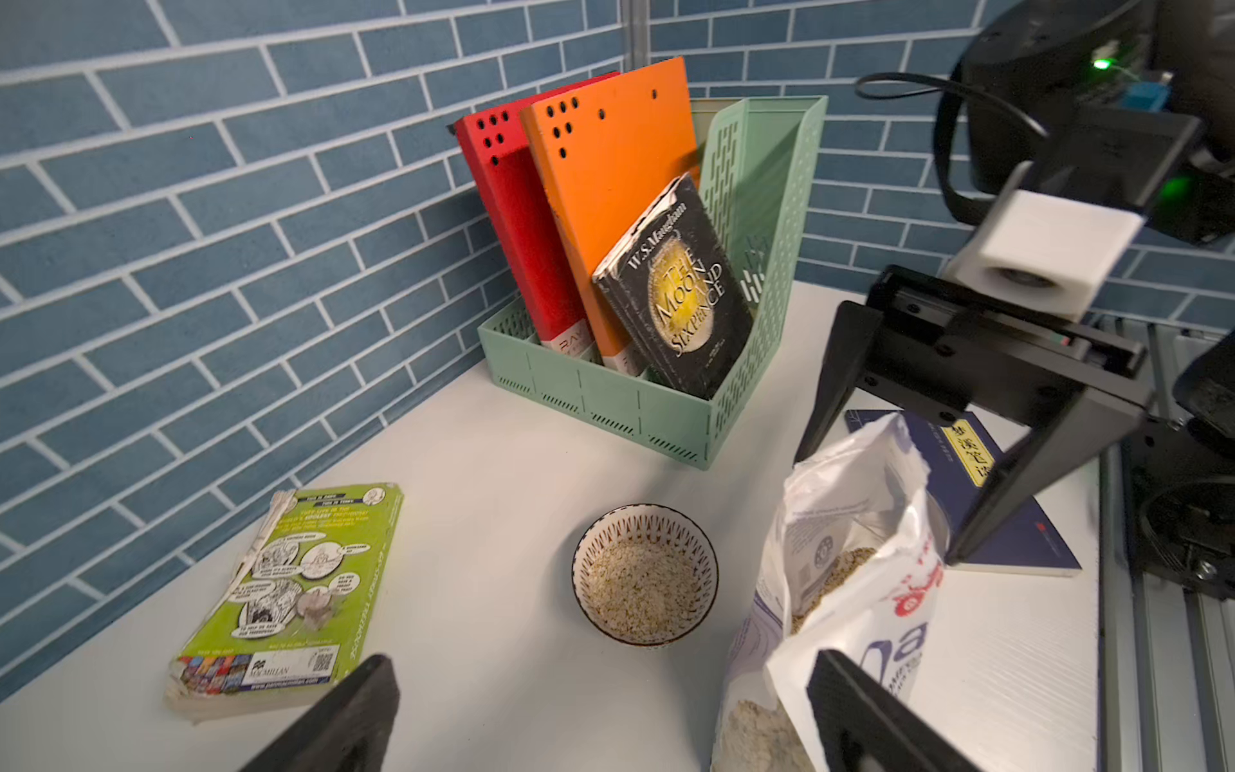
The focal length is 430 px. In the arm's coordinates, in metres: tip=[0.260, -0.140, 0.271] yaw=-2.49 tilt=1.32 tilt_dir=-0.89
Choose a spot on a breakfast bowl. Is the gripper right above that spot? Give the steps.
Breakfast bowl: at (644, 519)
Going straight down, the gripper lands: below the picture
Offset right in the picture ~ 0.011 m
Offset up in the picture ~ 0.188 m
Picture right, in the arm's axes = (cos(yaw), sin(yaw)) = (cos(-2.49), sin(-2.49)) = (-0.795, -0.606)
Picture up, in the arm's axes = (-sin(yaw), cos(yaw)) = (0.606, -0.795)
Move = offset right * picture right + offset up * picture up = 0.011 * (-0.795, -0.606) + 0.188 * (0.606, -0.795) = (0.105, -0.156) m
New position = tip + move = (0.260, -0.140) + (0.105, -0.156) = (0.365, -0.296) m
Length of the move = sqrt(0.105**2 + (-0.156)**2) = 0.188 m
Lined up (within 0.02 m)? 0.188 >= 0.02, so no
